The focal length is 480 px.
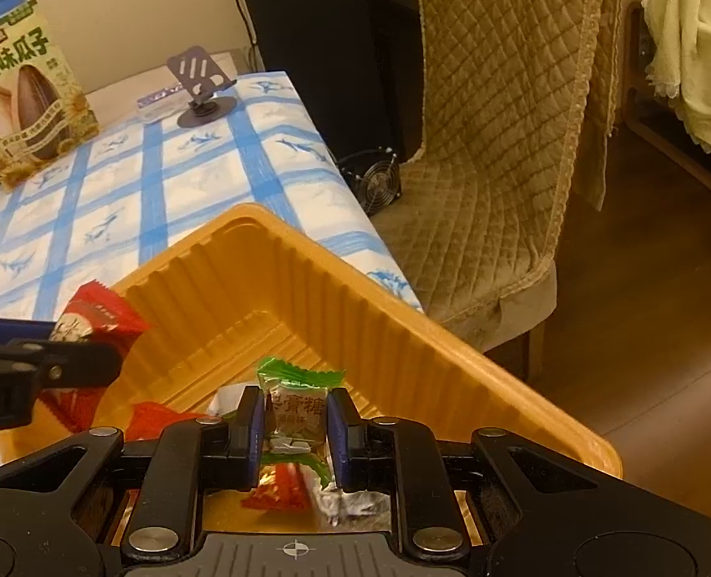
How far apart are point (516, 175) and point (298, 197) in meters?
0.485

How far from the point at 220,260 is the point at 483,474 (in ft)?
0.822

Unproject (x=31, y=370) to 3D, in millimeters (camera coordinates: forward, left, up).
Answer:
(116, 93, -24)

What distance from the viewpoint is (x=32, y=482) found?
0.065 meters

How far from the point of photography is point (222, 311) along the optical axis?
0.313m

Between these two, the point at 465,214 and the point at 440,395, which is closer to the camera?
the point at 440,395

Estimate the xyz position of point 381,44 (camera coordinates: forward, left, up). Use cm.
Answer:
(102.4, -7.3, 56.3)

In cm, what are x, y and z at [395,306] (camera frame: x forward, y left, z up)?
(22.4, -1.8, -0.8)

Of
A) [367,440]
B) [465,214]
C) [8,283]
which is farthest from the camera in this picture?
[465,214]

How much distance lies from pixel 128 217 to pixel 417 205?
58.6cm

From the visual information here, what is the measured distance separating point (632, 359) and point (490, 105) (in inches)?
28.58

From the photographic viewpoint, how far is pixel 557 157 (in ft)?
2.115

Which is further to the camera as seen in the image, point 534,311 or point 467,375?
point 534,311

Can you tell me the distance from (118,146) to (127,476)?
628mm

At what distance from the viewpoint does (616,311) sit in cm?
115.8

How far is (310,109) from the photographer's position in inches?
43.19

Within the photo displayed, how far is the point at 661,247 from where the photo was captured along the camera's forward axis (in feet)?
4.168

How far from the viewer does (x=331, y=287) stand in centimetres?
25.2

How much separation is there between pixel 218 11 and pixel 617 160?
1.454m

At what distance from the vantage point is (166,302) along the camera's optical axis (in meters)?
0.288

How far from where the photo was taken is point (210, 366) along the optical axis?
30.0 centimetres

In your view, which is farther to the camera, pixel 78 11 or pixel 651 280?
pixel 651 280

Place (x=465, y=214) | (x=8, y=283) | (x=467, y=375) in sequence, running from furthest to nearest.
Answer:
(x=465, y=214), (x=8, y=283), (x=467, y=375)
